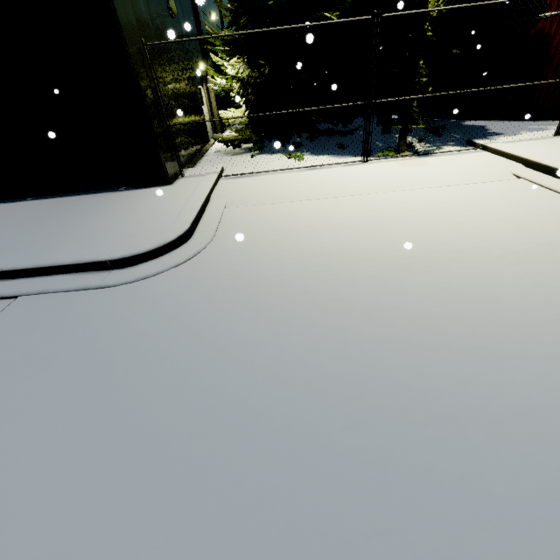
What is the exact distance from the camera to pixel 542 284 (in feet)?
10.8

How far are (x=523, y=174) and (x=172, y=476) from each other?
816 cm

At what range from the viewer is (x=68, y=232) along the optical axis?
5348 millimetres

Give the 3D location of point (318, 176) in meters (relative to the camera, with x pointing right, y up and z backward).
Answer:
(0.98, 2.67, -7.22)

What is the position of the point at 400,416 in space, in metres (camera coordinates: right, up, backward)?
(0.96, -1.10, -2.24)

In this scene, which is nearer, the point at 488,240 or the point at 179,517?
the point at 179,517

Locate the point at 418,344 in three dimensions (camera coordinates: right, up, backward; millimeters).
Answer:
(1382, -641, -2791)

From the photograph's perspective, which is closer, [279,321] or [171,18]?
[279,321]

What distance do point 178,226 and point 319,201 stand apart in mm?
3001

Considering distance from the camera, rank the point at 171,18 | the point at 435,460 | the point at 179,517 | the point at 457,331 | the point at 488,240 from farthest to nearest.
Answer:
the point at 171,18, the point at 488,240, the point at 457,331, the point at 435,460, the point at 179,517

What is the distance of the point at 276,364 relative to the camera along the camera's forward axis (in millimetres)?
2754

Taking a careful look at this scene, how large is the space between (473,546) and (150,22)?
36.9ft

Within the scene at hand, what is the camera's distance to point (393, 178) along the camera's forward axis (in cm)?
658

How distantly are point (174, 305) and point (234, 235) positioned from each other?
6.39ft

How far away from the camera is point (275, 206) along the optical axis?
610 cm

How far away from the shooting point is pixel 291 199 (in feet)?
21.1

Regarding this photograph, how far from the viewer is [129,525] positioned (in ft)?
6.05

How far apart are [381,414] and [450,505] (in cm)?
65

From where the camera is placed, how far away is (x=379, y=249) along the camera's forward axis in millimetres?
4293

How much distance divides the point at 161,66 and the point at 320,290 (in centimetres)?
847

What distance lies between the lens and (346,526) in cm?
173

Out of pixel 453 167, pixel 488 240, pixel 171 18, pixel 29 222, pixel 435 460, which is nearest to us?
pixel 435 460

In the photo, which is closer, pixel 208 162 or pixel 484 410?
pixel 484 410
